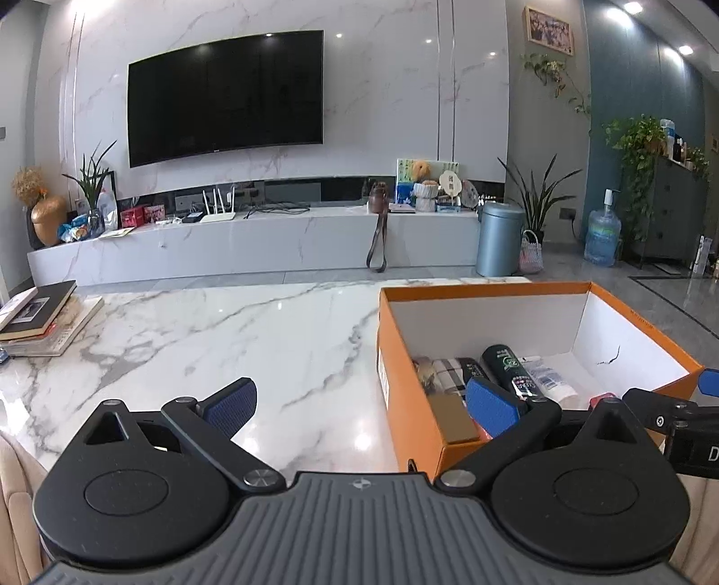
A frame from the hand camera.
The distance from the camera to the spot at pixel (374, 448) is 0.30 m.
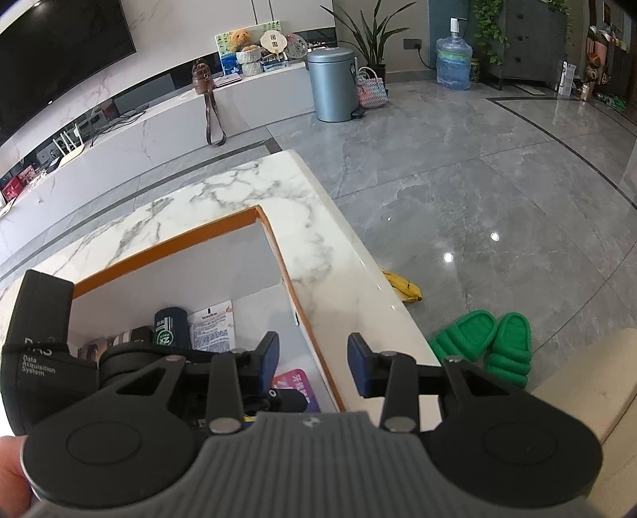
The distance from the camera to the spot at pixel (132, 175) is 1.47 m.
